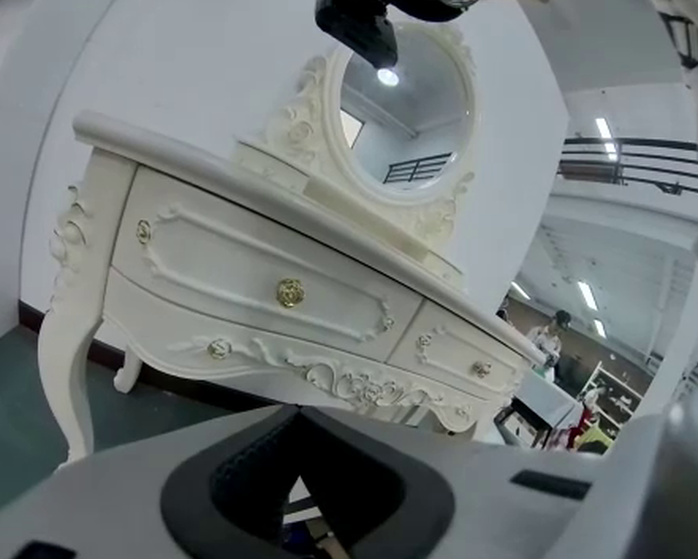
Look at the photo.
Q: Which is further off, pixel 390,303 or pixel 265,308?
A: Pixel 390,303 is deeper.
Q: Which is further off, pixel 92,190 or pixel 512,235?
A: Pixel 512,235 is deeper.
Q: Which is further off, pixel 512,209 or pixel 320,341?
A: Pixel 512,209 is deeper.
Q: I want to know how far pixel 204,374 is from the camera.
A: 9 in from the camera.
Q: How long would a straight line from pixel 512,235 to pixel 320,341 be?
A: 41 in or so.
Q: Between pixel 92,190 and pixel 265,308, how far is it?
A: roughly 9 in
Q: What's the spatial distance between pixel 204,374 and pixel 512,209?
A: Somewhere around 47 in.
